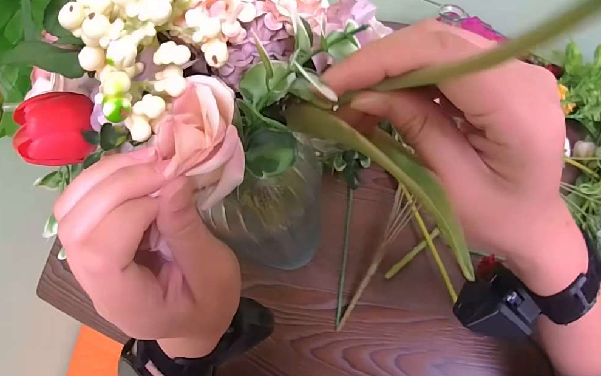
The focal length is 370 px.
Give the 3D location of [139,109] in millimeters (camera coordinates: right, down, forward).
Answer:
(-62, -31, 132)

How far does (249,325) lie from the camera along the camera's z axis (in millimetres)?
252

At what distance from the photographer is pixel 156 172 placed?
0.435ft

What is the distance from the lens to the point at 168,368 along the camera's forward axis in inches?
8.52

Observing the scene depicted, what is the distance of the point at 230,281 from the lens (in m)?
0.170

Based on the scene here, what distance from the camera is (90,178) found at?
5.03 inches

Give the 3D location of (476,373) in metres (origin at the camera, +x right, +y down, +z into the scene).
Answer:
(0.183, 0.191, 0.320)

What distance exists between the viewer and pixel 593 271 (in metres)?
0.158

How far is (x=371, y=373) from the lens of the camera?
33.6 cm

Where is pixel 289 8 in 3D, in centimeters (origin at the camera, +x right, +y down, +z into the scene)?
(-0.5, -8.0, 15.3)

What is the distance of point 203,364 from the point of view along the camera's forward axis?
0.226m

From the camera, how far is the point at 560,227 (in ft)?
0.476
